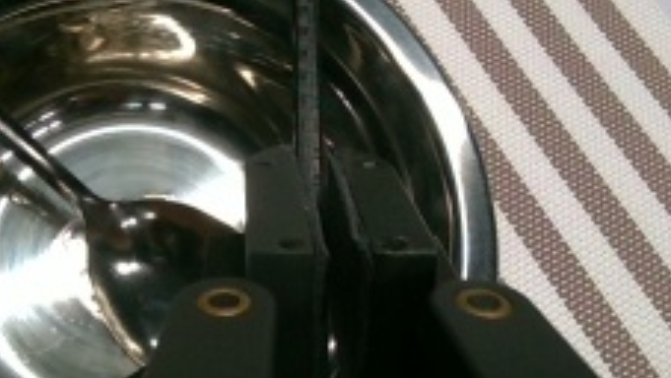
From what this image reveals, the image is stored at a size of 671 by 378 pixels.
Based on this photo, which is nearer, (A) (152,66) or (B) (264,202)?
(B) (264,202)

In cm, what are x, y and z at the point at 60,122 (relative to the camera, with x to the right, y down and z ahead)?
(-6.9, -1.7, 15.4)

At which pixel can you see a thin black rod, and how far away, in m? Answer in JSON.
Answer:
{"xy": [302, 4], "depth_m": 0.122}

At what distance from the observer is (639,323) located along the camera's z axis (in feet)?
0.60

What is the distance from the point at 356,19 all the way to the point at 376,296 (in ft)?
0.24

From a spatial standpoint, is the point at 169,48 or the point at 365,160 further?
the point at 169,48

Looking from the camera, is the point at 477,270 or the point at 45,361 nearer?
the point at 477,270

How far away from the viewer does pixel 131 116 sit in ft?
0.52

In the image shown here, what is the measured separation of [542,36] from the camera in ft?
0.69

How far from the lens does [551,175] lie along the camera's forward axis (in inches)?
7.60

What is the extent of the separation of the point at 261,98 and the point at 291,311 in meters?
0.09

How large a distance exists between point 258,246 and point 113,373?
0.08 metres

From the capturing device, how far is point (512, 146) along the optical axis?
0.19 m

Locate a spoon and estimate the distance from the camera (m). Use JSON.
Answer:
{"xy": [137, 234], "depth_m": 0.133}

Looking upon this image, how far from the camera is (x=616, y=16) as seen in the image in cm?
21.9

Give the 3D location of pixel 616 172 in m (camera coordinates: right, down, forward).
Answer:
(0.081, -0.005, 0.198)

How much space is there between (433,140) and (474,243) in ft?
0.07

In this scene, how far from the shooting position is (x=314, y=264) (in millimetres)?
80

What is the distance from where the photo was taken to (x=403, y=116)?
5.28 inches
